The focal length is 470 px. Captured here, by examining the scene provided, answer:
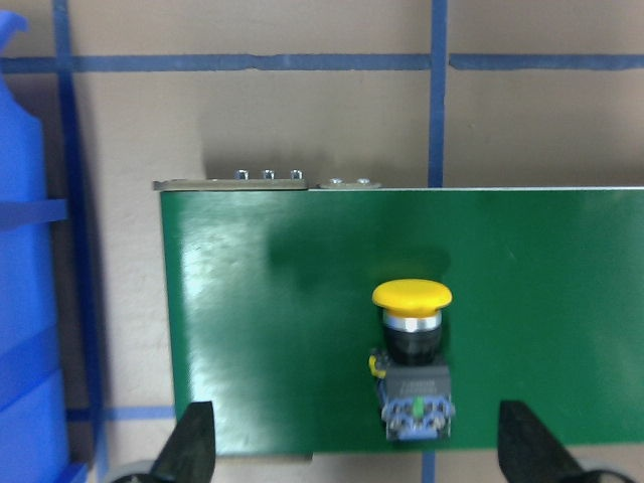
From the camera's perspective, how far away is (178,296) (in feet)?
0.88

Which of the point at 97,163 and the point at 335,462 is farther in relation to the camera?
the point at 335,462

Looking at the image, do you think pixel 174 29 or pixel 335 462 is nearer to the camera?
pixel 174 29

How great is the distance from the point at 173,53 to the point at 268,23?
0.227ft

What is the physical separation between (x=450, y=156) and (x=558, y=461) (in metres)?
0.26

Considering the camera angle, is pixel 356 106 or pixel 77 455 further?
pixel 77 455

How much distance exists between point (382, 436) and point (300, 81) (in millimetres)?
242

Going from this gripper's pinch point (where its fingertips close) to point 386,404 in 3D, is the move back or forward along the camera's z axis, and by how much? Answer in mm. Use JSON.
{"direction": "forward", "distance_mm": 89}

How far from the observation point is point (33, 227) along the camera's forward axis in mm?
297

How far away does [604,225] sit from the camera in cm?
27.2

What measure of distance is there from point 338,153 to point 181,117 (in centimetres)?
11.5

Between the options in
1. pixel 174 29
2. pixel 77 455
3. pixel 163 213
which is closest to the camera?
pixel 163 213

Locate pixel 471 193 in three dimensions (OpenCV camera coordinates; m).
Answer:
(0.084, -0.027, 0.269)

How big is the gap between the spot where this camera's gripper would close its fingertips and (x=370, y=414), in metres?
0.13

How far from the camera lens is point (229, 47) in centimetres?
32.5

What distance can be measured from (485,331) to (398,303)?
0.211 feet

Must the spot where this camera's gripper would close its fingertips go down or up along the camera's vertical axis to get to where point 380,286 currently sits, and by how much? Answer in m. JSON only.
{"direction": "up", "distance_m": 0.032}

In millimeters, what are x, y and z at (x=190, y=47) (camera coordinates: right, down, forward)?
(-95, -134, 324)

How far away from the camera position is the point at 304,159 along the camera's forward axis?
1.108ft

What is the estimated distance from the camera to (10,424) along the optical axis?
26.8cm

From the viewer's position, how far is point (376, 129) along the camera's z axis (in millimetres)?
335

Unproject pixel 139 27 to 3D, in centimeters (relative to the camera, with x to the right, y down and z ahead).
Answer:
(-12.9, -14.8, 32.1)

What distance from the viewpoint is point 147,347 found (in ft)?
1.17

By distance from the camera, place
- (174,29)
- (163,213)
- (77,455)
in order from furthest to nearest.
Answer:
(77,455) > (174,29) > (163,213)

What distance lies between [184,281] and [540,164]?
0.26 metres

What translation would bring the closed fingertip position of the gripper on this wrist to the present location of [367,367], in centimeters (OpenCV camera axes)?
(1.3, 1.7, 11.6)

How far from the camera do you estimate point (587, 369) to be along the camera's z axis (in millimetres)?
284
